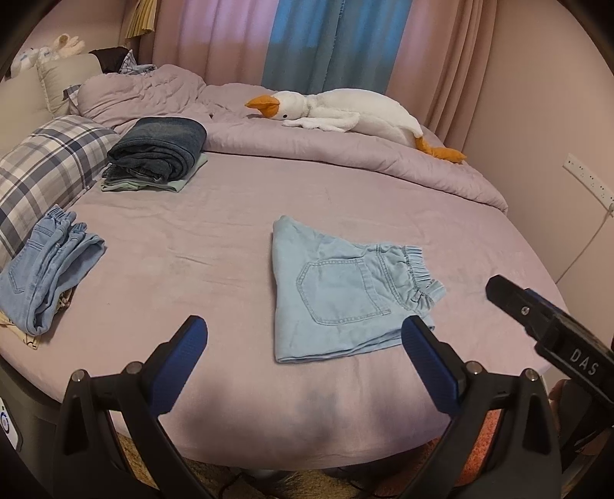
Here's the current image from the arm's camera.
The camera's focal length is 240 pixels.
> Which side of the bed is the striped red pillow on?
The pillow on the left side is plaid in dark and white, not striped red.
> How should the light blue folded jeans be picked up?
Pinch the folded layers together and lift gently
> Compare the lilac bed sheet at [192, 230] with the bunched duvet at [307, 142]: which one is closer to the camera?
I'd say the lilac bed sheet.
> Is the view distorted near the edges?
Yes, wide-angle with dark corners
